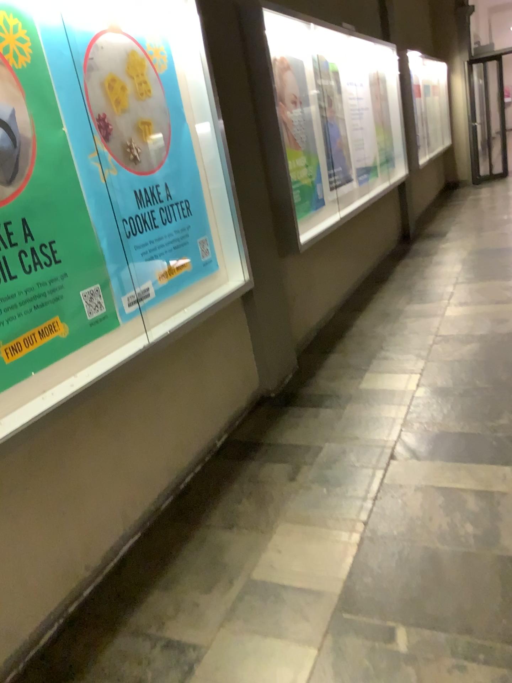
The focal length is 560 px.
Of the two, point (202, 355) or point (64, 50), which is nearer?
point (64, 50)

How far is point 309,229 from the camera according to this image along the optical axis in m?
4.11

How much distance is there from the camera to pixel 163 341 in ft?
8.02

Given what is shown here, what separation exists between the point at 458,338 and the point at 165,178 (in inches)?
88.7

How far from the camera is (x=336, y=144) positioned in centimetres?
473

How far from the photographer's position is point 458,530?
2.04 metres

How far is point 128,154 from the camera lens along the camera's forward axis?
234 centimetres

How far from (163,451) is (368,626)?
3.90ft

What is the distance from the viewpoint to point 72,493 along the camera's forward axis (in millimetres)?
2037

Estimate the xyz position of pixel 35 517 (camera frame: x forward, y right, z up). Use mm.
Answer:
(1879, -732, -610)

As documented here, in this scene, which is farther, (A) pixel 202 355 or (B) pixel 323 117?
(B) pixel 323 117

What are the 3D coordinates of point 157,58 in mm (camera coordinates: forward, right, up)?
(2498, -431, 1216)

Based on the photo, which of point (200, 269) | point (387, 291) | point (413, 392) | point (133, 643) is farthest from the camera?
point (387, 291)

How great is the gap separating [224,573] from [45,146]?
163 cm

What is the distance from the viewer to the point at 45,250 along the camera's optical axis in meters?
1.91

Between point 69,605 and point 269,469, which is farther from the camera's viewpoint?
point 269,469

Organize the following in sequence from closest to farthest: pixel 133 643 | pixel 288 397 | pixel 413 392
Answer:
pixel 133 643 → pixel 413 392 → pixel 288 397

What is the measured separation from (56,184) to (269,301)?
1.65m

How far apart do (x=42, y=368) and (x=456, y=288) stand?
3778 millimetres

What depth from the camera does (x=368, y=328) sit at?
4.23 meters

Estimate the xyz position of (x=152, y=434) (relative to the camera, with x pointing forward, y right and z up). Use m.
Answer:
(2.48, -0.45, -0.44)

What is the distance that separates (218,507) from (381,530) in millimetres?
717

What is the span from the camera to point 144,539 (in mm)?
2365
